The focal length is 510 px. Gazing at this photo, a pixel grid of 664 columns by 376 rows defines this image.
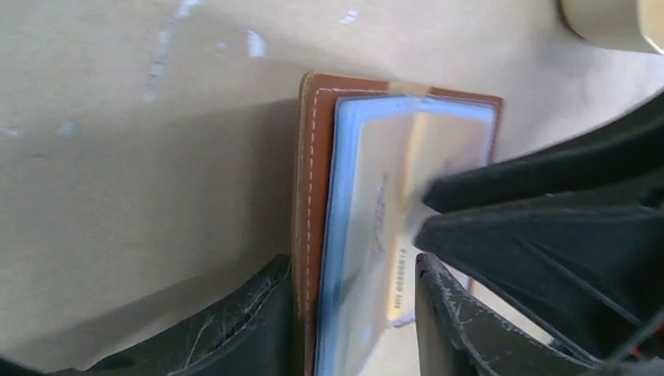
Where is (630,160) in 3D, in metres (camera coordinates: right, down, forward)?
(0.106, -0.010, 0.171)

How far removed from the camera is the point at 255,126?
0.496 ft

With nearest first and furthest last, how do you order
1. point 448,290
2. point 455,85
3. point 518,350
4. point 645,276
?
point 518,350, point 448,290, point 645,276, point 455,85

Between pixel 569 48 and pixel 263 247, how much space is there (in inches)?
8.64

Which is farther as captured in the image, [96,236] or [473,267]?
[473,267]

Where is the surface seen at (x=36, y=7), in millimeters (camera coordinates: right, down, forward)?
(-60, -37, 109)

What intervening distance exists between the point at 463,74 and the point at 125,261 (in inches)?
5.92

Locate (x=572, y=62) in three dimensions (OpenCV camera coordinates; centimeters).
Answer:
(14.2, -7.4, 28.6)

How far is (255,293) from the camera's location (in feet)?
0.354

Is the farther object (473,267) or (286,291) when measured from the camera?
(473,267)

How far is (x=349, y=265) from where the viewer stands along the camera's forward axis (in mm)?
144

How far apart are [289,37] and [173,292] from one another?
0.080 meters

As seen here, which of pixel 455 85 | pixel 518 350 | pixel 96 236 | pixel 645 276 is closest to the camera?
pixel 518 350

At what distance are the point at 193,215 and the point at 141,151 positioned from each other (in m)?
0.023

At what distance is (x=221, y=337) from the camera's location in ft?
0.281

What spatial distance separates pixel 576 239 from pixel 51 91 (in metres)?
0.151

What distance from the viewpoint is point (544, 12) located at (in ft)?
0.818

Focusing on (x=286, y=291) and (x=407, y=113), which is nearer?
(x=286, y=291)

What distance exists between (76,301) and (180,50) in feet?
0.218

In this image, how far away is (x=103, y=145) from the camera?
0.410ft

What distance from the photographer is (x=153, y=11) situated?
124 millimetres

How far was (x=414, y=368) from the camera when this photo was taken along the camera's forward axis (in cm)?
24.9

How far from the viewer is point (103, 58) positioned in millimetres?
120
